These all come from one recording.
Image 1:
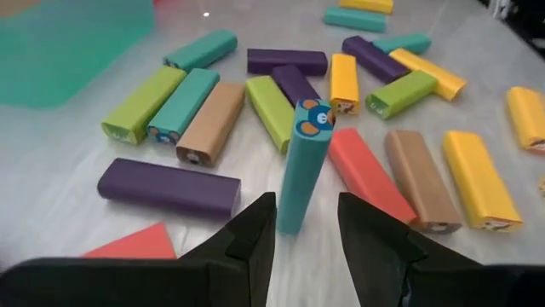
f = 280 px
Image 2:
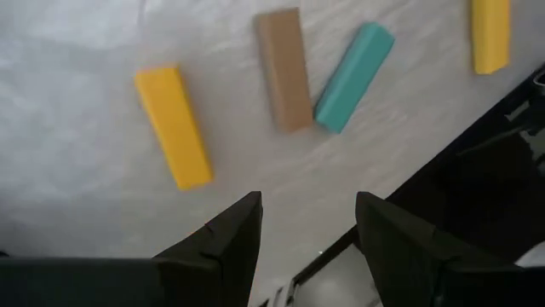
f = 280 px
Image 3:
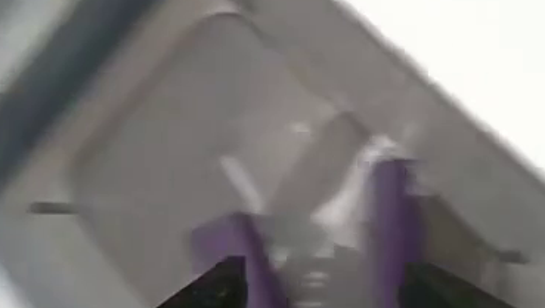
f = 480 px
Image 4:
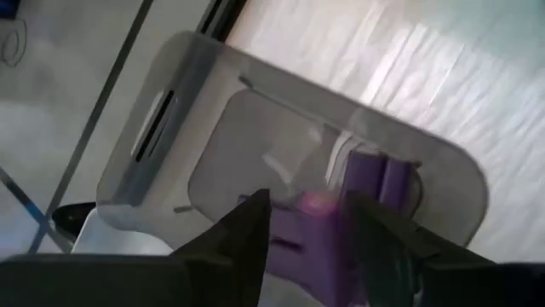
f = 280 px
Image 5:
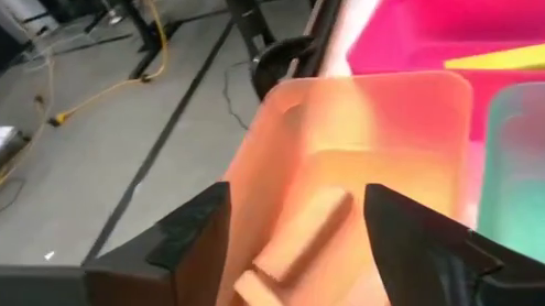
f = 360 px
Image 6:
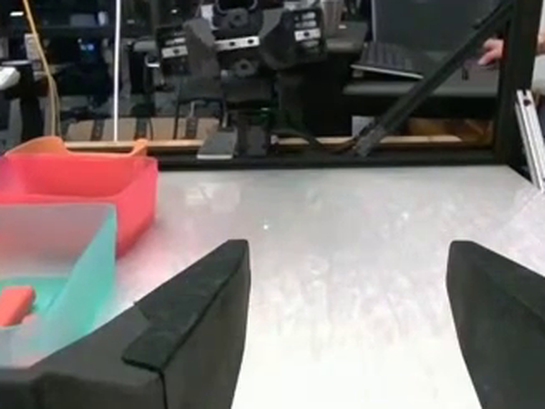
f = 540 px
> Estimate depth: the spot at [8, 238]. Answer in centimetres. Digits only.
47.3
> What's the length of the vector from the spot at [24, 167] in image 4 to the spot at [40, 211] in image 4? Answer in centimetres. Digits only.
33.1
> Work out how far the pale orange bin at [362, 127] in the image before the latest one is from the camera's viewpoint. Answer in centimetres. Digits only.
27.4
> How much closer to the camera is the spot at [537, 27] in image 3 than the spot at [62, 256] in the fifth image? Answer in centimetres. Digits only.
147.3
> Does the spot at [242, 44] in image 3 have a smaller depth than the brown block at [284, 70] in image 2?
no
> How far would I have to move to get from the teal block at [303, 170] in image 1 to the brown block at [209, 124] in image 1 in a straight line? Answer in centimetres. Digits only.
9.7
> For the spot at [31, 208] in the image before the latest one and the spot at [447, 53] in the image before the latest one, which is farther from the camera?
spot at [31, 208] in the image before the latest one
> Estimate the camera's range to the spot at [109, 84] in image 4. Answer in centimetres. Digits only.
151.1
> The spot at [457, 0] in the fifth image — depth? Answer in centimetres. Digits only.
30.4
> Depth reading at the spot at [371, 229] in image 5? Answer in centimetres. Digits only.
9.9
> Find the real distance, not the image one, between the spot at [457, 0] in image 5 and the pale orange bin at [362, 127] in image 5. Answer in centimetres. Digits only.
14.4
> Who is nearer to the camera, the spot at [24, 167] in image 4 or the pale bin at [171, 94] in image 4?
pale bin at [171, 94] in image 4
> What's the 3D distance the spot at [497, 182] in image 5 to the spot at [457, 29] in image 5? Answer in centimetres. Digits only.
16.2
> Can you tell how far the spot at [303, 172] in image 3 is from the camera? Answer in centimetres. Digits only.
20.0
